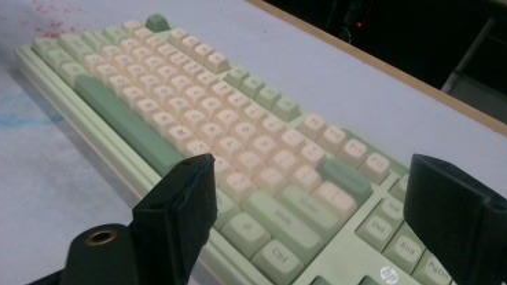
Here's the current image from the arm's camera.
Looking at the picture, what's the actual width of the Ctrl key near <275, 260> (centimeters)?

2.1 cm

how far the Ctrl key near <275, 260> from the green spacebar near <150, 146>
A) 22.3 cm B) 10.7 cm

B)

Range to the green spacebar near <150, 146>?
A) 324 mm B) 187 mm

B)

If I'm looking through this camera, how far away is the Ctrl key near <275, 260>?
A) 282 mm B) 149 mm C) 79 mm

B)

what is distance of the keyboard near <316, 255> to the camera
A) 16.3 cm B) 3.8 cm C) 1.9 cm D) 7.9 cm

A)

